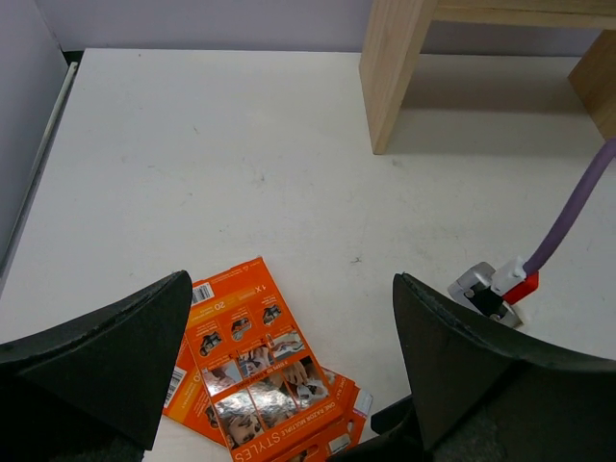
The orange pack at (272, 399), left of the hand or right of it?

left

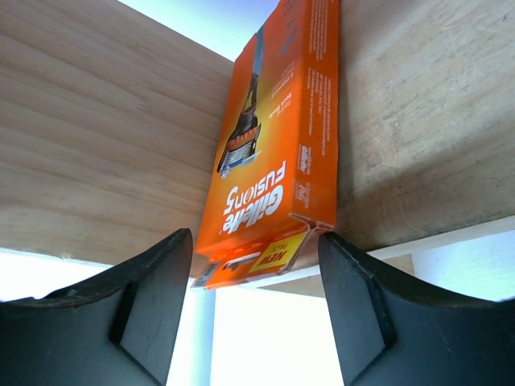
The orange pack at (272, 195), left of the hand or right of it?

right

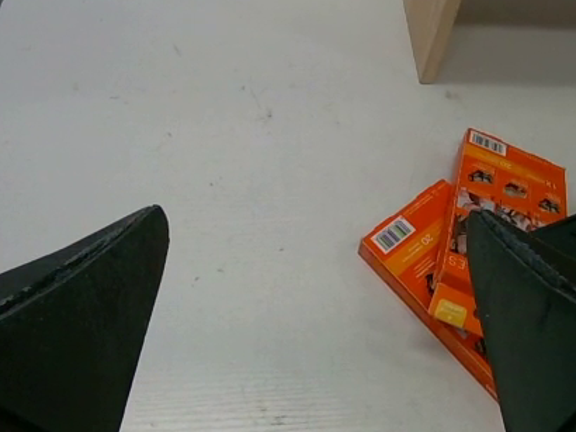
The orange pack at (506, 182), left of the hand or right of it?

right

